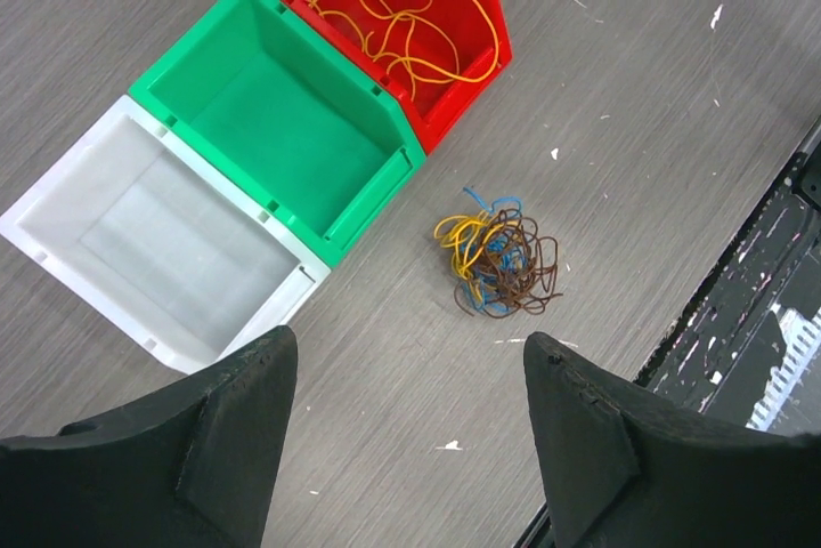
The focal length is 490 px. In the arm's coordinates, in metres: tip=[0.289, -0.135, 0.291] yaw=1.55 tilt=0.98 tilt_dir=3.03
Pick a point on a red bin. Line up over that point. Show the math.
Red bin: at (435, 54)
Spot straight below the gripper: (368, 331)
Gap right in the image ~ 0.056 m
Gap up in the image ~ 0.249 m
Image right, in the arm's axes = (cos(yaw), sin(yaw)) = (cos(1.55), sin(1.55)) = (0.021, 1.000)
Image up, in the arm's axes = (-sin(yaw), cos(yaw)) = (-1.000, 0.021)
Move = gap right * image right + gap up * image up = 0.056 * (0.021, 1.000) + 0.249 * (-1.000, 0.021) = (-0.248, 0.061) m
Goal = tip + move = (0.289, -0.135) + (-0.248, 0.061) = (0.041, -0.074) m
Distance to move = sqrt((-0.248)**2 + 0.061**2) = 0.255 m
Lined up already (within 0.02 m)? 0.255 >= 0.02, so no
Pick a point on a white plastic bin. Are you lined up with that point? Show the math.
White plastic bin: at (132, 219)
Spot straight below the gripper: (368, 331)
Gap right in the image ~ -0.192 m
Gap up in the image ~ 0.089 m
Image right, in the arm's axes = (cos(yaw), sin(yaw)) = (cos(1.55), sin(1.55)) = (0.021, 1.000)
Image up, in the arm's axes = (-sin(yaw), cos(yaw)) = (-1.000, 0.021)
Move = gap right * image right + gap up * image up = -0.192 * (0.021, 1.000) + 0.089 * (-1.000, 0.021) = (-0.093, -0.190) m
Goal = tip + move = (0.289, -0.135) + (-0.093, -0.190) = (0.196, -0.325) m
Distance to move = sqrt((-0.093)**2 + (-0.190)**2) = 0.212 m
Lined up (within 0.02 m)? 0.212 >= 0.02, so no
